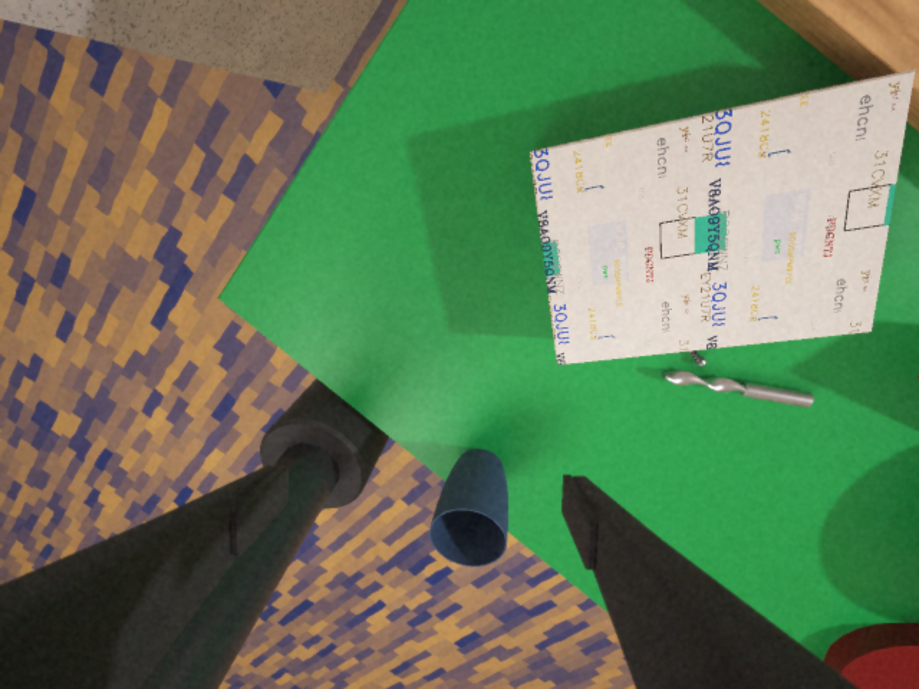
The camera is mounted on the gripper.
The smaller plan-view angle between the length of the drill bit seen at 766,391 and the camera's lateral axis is 7°.
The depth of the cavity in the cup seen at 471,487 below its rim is 65 mm.
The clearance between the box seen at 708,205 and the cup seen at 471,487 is 100 mm.
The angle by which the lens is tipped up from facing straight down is 26°.
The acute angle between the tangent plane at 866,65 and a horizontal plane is 90°.
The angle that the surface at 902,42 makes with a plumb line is 90°.
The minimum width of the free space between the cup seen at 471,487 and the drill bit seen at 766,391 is 130 mm.
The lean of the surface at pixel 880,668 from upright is 90°.
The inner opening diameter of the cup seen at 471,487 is 49 mm.
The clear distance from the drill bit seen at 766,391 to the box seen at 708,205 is 30 mm.
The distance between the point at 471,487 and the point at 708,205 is 213 mm.
